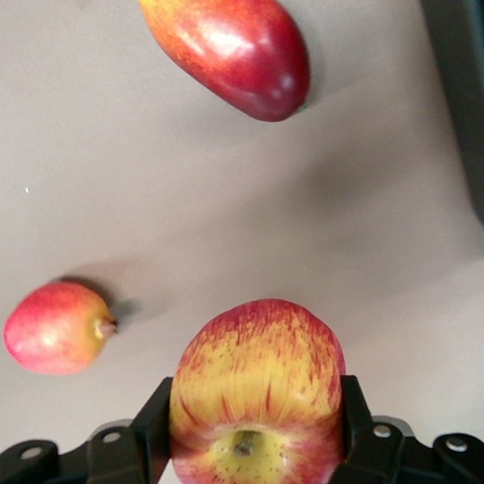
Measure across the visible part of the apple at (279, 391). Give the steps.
Actual size ≈ 5.8 cm
Edge pixels: (171, 391), (340, 391)
Size in the image = 340 − 171 = 169 px
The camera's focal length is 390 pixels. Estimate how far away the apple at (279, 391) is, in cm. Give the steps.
Depth = focal length × actual size / size in the image = 390 × 5.8 / 169 = 13.4 cm
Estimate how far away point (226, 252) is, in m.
0.34
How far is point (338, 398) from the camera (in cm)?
13.2
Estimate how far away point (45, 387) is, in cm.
43.2
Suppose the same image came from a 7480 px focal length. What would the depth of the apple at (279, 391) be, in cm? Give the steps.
Depth = focal length × actual size / size in the image = 7480 × 5.8 / 169 = 256.7 cm
